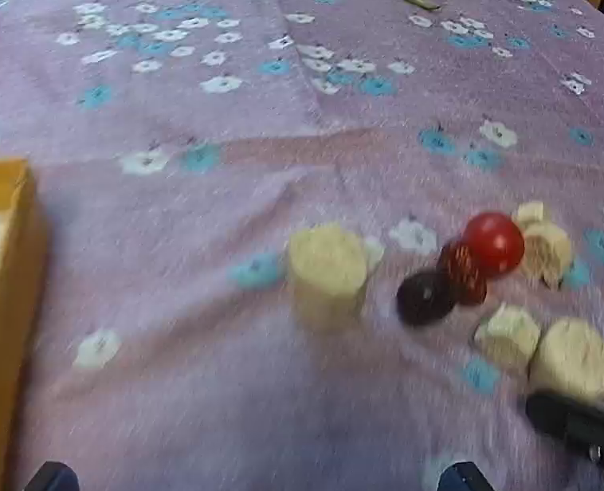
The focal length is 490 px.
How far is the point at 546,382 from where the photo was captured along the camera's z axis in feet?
0.579

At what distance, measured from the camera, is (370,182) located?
0.838 feet

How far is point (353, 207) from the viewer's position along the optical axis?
0.242 meters

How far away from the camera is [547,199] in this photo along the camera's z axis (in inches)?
10.41

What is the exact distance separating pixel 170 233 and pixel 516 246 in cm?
15.9

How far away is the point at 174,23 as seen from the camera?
0.379 m

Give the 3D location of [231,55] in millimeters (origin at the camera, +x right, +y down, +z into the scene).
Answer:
(-49, -142, 342)

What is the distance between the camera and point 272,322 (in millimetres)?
197

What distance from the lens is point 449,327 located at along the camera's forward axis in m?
0.202

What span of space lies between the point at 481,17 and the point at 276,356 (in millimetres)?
441

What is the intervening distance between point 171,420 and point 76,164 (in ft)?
0.534

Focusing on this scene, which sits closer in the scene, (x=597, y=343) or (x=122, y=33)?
(x=597, y=343)

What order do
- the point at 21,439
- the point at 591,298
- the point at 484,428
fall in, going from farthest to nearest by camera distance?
the point at 591,298 → the point at 484,428 → the point at 21,439

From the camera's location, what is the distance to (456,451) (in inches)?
6.58

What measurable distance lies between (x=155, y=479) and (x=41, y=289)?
10.4 cm

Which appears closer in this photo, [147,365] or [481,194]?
[147,365]

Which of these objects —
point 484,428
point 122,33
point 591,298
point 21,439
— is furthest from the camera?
point 122,33

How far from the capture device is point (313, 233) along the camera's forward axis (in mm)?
188

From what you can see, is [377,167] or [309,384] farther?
[377,167]

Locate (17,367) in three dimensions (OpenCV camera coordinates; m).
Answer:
(-0.110, 0.044, 0.163)

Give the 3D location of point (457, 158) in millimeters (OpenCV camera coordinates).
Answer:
(92, -54, 279)

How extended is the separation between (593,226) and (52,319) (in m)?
0.293

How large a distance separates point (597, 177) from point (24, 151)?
371 millimetres
